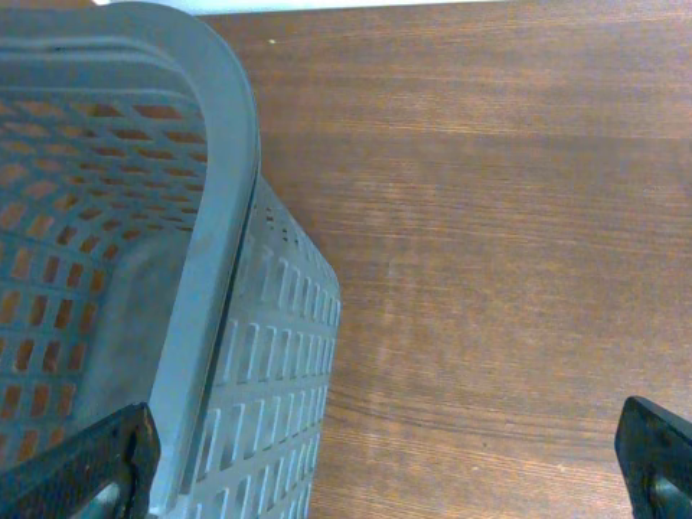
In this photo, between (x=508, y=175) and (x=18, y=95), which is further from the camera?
(x=508, y=175)

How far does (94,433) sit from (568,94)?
456 mm

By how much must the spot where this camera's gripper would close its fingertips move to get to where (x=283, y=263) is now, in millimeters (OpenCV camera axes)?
(-40, -32, 155)

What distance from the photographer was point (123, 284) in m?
0.475

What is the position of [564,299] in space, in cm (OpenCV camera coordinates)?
(18.4, 3.3, 37.8)

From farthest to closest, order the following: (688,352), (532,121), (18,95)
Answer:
(532,121) > (688,352) > (18,95)

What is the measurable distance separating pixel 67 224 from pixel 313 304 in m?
0.219

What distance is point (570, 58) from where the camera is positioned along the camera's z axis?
424 mm

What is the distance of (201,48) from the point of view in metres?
0.173

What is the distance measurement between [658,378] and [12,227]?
493 millimetres

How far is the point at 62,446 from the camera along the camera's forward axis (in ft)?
0.254

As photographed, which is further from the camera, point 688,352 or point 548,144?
point 548,144

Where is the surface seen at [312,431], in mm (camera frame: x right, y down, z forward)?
(-26, 135, 371)

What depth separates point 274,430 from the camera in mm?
264

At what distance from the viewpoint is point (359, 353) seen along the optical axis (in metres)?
0.419

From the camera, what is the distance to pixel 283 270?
25.3cm

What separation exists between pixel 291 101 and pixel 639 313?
0.391m

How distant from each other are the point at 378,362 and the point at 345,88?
281mm

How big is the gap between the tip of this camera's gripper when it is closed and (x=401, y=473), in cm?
32.6

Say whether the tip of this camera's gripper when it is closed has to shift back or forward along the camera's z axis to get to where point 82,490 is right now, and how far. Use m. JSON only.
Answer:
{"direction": "back", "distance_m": 0.018}

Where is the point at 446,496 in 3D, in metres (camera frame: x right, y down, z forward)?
(0.082, 0.192, 0.371)

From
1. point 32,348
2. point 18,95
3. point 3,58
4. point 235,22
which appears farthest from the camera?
point 235,22

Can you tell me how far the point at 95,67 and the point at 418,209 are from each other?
0.290 meters

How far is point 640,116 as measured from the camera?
39.2cm

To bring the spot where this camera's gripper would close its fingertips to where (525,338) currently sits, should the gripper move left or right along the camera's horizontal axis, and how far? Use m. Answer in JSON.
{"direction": "right", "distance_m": 0.142}

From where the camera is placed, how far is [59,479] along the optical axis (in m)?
0.072

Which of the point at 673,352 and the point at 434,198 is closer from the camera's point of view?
the point at 673,352
